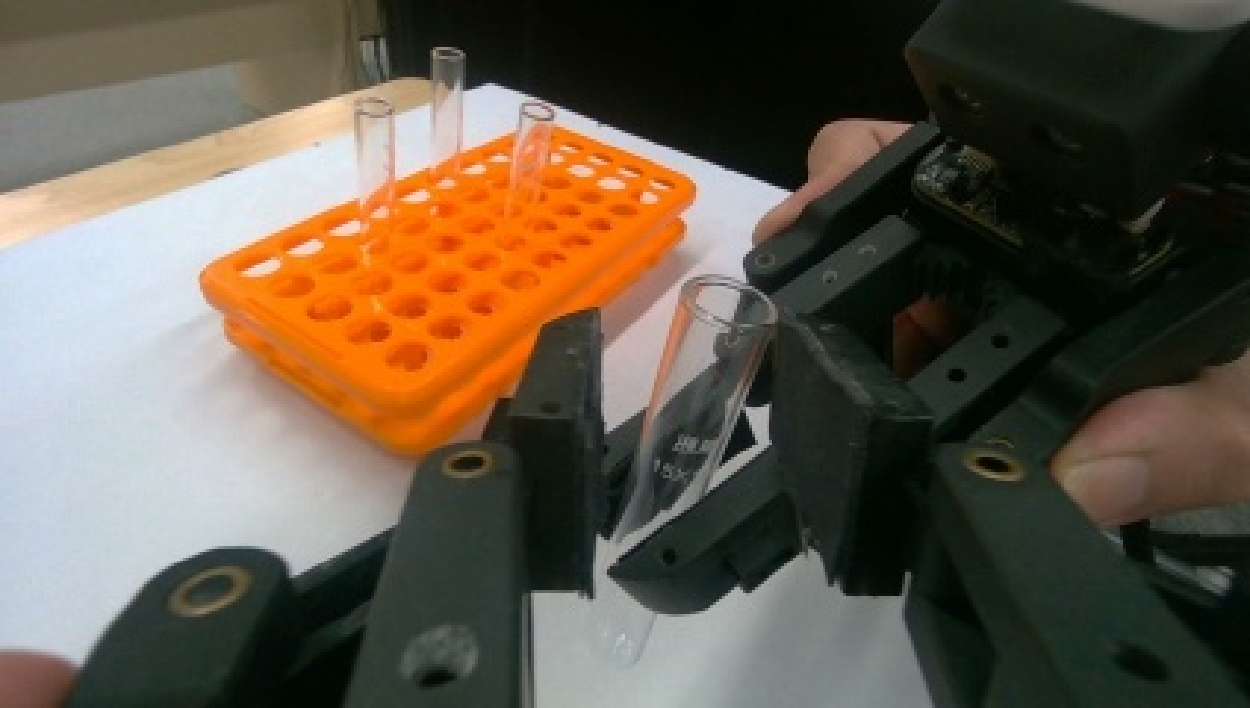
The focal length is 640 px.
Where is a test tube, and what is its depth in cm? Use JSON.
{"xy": [723, 328], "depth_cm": 9.1}
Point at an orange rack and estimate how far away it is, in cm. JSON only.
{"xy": [393, 308], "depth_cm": 26.8}
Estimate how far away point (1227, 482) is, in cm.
10.9
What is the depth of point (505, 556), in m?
0.06
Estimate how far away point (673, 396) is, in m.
0.10
